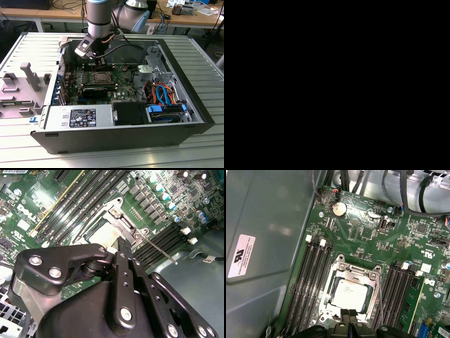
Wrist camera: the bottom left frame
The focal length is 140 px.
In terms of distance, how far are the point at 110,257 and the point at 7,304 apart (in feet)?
0.747

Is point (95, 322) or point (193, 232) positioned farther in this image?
point (193, 232)

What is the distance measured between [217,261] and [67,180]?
0.668 feet

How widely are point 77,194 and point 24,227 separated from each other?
0.089m

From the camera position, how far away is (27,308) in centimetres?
6.9

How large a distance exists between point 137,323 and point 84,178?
0.517 ft

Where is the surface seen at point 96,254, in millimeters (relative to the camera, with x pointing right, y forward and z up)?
(-12, 108, -1)

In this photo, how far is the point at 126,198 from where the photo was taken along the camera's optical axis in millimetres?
174

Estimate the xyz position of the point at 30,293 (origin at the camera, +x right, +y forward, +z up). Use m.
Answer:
(-0.039, 0.066, -0.020)

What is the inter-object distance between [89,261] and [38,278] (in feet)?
0.165

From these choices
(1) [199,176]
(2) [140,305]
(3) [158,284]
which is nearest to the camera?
(2) [140,305]

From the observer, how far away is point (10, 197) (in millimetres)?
169

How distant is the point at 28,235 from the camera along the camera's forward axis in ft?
0.638

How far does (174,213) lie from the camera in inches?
7.24

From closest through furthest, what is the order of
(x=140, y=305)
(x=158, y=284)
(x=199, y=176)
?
(x=140, y=305), (x=158, y=284), (x=199, y=176)

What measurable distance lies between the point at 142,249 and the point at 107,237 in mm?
55

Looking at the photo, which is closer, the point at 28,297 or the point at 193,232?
the point at 28,297

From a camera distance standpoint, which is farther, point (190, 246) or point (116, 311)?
point (190, 246)

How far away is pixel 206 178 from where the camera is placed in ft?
0.538

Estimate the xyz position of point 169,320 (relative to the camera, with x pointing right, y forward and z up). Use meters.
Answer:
(0.031, 0.073, -0.036)

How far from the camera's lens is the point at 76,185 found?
0.162 m

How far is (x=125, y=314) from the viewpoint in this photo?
64 millimetres

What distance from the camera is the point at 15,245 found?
202mm
